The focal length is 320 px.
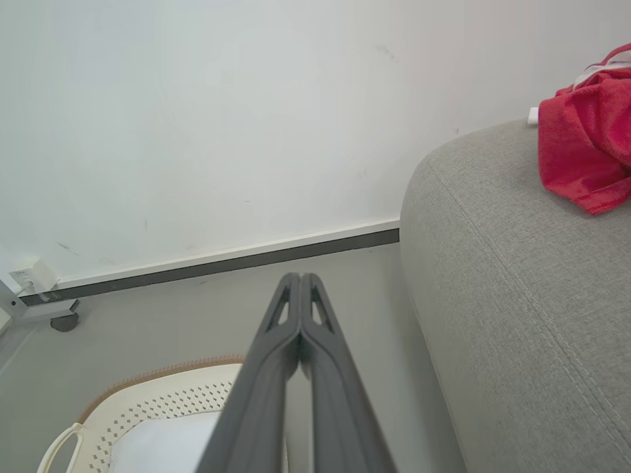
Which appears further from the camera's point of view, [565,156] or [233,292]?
[233,292]

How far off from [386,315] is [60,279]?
3.099ft

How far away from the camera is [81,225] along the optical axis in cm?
80.6

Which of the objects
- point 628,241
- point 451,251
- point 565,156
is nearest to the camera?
point 628,241

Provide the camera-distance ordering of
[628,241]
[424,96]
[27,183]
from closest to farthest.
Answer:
[628,241] < [424,96] < [27,183]

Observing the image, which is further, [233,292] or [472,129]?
[233,292]

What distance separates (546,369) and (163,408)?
0.520 meters

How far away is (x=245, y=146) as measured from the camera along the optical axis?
2.289 feet

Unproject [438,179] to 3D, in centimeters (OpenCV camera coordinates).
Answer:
(14.9, -7.0, 40.3)

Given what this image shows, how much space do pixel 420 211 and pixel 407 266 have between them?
131 mm

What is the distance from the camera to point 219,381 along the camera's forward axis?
46.5 cm

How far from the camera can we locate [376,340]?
0.605m

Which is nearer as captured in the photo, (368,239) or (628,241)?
(628,241)

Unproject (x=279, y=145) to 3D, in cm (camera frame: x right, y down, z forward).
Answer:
(-7.9, -19.3, 69.6)

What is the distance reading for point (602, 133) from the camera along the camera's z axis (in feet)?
0.755

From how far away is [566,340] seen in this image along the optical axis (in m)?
0.195

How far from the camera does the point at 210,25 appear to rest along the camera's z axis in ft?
1.899

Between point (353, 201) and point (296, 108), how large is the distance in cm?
24.1

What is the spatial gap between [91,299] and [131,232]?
297 millimetres

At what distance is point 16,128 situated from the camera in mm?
671

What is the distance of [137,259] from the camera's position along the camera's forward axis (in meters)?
0.867

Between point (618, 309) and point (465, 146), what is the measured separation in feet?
0.909

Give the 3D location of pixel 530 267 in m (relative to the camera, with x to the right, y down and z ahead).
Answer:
(0.163, 0.024, 0.244)
